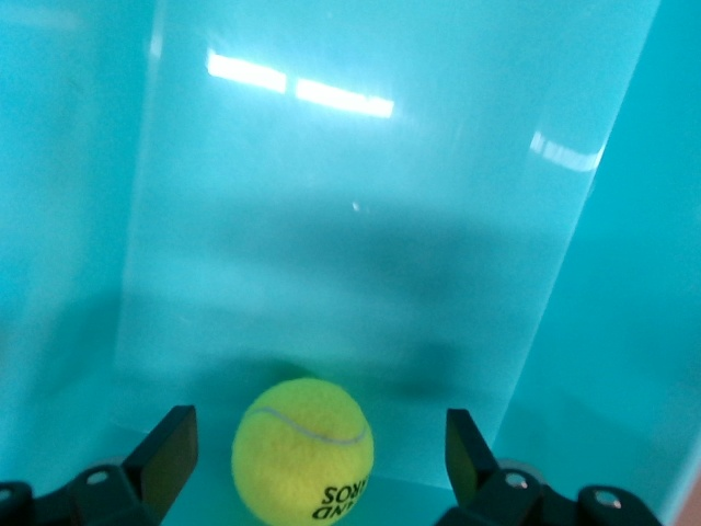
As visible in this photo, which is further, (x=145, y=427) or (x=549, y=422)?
(x=145, y=427)

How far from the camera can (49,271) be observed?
0.520 feet

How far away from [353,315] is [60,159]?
14.4 centimetres

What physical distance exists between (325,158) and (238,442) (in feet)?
0.457

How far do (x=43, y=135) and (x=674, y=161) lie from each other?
0.784 ft

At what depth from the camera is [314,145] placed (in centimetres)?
20.4

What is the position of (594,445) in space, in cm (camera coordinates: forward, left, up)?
(18.7, -10.7, -8.1)

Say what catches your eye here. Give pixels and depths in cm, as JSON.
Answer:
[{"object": "yellow-green tennis ball", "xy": [305, 449], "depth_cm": 18.4}, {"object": "blue bin", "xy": [613, 274], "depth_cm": 19.3}]

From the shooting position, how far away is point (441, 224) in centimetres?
21.6

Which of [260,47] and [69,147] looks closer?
[69,147]

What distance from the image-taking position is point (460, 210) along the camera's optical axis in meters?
0.215

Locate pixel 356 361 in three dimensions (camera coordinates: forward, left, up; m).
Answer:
(0.233, -0.002, -0.053)

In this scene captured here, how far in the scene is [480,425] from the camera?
247 mm

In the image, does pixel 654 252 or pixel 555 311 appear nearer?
pixel 654 252

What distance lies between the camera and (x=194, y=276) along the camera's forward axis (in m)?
0.216

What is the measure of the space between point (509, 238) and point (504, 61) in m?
0.085

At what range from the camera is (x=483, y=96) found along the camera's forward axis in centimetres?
20.2

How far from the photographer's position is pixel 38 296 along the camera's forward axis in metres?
0.156
